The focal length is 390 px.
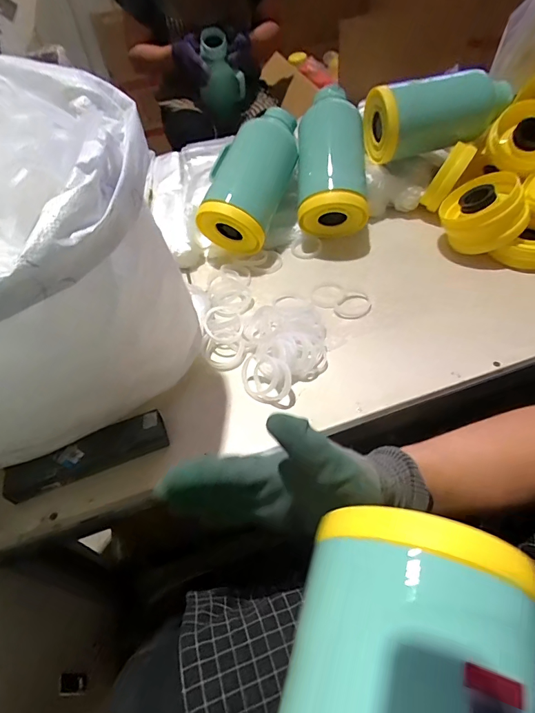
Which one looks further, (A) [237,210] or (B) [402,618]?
(A) [237,210]

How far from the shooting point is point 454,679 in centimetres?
17.8

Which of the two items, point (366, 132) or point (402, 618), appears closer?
point (402, 618)

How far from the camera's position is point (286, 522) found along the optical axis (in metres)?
0.324

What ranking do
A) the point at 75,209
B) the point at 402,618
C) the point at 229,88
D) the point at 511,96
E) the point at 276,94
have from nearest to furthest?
the point at 402,618
the point at 75,209
the point at 511,96
the point at 229,88
the point at 276,94

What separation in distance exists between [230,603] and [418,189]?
2.800ft

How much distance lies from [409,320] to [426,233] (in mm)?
292

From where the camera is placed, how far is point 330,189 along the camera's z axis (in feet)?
2.346

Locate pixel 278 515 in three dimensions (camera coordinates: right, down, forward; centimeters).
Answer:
(0.9, 13.0, 32.1)

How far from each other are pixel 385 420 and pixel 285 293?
0.295 meters

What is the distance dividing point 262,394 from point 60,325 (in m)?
0.300

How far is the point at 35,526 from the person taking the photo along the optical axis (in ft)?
1.536

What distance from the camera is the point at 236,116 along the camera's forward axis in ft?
4.355

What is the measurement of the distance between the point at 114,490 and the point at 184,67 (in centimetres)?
130.3

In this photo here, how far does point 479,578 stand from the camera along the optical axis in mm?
200

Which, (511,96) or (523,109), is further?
(511,96)

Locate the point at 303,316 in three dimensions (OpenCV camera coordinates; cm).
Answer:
(5.8, -6.6, 63.8)

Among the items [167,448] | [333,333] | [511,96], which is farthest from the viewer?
[511,96]

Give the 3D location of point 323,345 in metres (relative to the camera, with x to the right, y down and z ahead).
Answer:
(0.090, -0.017, 0.627)

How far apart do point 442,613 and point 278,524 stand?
0.158m

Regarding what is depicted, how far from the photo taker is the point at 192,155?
100.1 centimetres

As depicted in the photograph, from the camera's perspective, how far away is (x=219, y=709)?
315mm

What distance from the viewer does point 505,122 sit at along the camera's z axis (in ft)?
3.021
